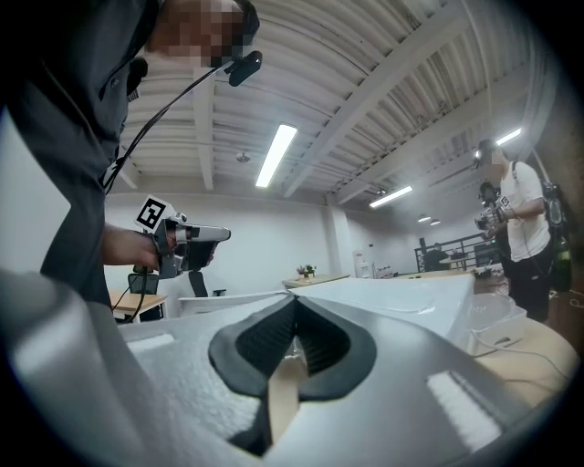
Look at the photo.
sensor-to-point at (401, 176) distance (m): 3.04
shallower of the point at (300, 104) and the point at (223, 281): point at (300, 104)
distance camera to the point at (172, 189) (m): 2.18
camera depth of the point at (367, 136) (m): 1.90
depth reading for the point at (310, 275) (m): 2.74
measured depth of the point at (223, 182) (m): 2.65
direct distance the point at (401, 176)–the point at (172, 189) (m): 5.37
